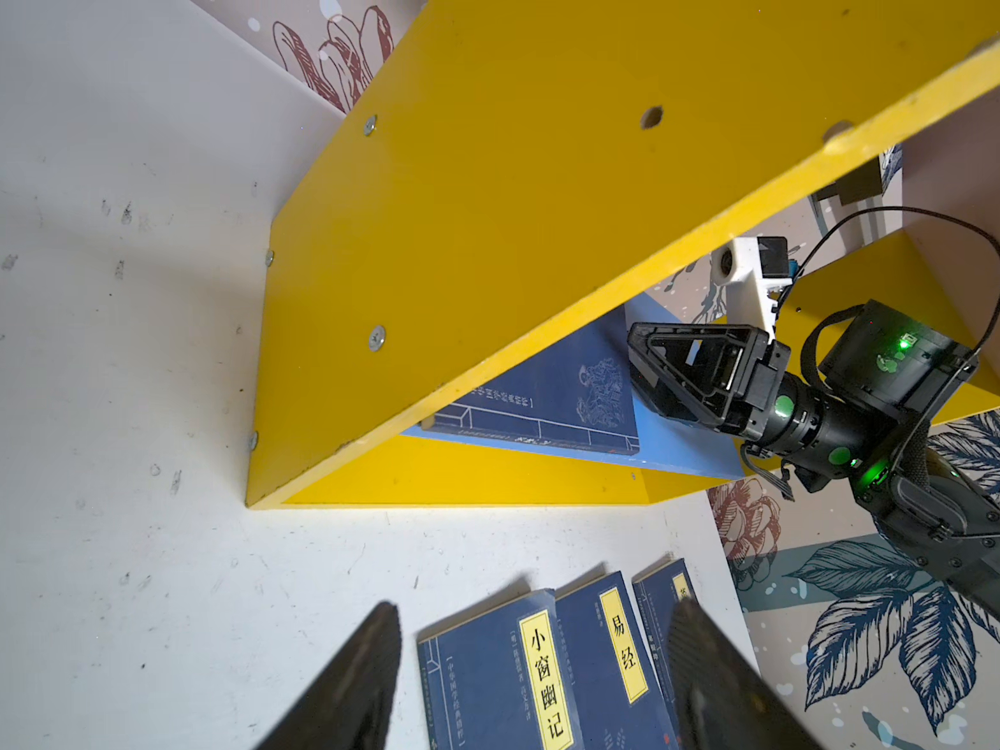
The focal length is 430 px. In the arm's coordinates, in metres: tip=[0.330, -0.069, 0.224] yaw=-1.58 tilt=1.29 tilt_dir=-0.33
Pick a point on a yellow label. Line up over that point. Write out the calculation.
Yellow label: at (610, 601)
Going straight down, the gripper lands at: (198, 692)
Error right in the picture ≈ 0.339 m
Error up in the picture ≈ 0.089 m
Picture right, in the arm's axes = (cos(yaw), sin(yaw)) = (cos(-1.58), sin(-1.58)) = (-0.009, -1.000)
Picture up, in the arm's axes = (-sin(yaw), cos(yaw)) = (1.000, -0.009)
Move = error right × picture right + error up × picture up = 0.339 × (-0.009, -1.000) + 0.089 × (1.000, -0.009) = (0.086, -0.340) m
Goal = tip + move = (0.330, -0.069) + (0.086, -0.340) = (0.416, -0.409) m
Distance to move = √(0.086² + (-0.340)²) = 0.351 m
Lined up before the move (within 0.02 m)? 0.351 ≥ 0.02, so no
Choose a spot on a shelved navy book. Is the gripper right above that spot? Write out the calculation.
Shelved navy book: at (559, 402)
Going straight down, the gripper lands at: (198, 692)
Error right in the picture ≈ 0.085 m
Error up in the picture ≈ 0.125 m
Picture right, in the arm's axes = (cos(yaw), sin(yaw)) = (cos(-1.58), sin(-1.58)) = (-0.009, -1.000)
Picture up, in the arm's axes = (-sin(yaw), cos(yaw)) = (1.000, -0.009)
Move = error right × picture right + error up × picture up = 0.085 × (-0.009, -1.000) + 0.125 × (1.000, -0.009) = (0.124, -0.086) m
Goal = tip + move = (0.330, -0.069) + (0.124, -0.086) = (0.454, -0.155) m
Distance to move = √(0.124² + (-0.086)²) = 0.151 m
Lined up (within 0.02 m)? 0.151 ≥ 0.02, so no
